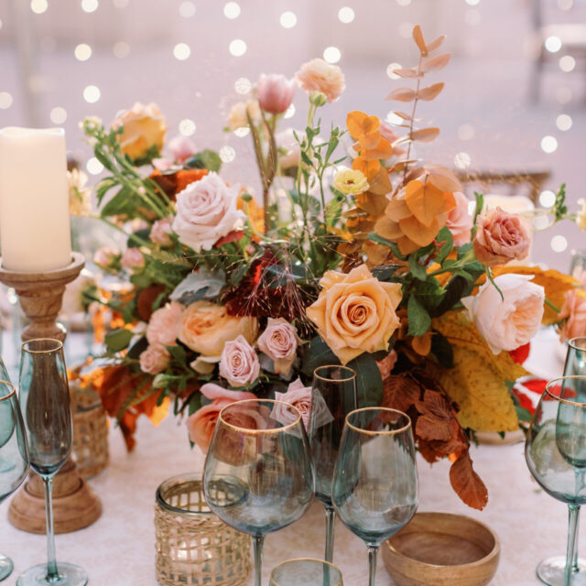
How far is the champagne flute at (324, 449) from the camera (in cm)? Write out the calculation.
Opposite edges: (342, 366), (324, 559)
Real size ~ 19.5 cm
Apparent size = sqrt((342 - 324)**2 + (559 - 366)**2) = 194 px
Focal length ~ 800 px
Depth = focal length * real size / apparent size = 800 * 19.5 / 194 = 80.4 cm
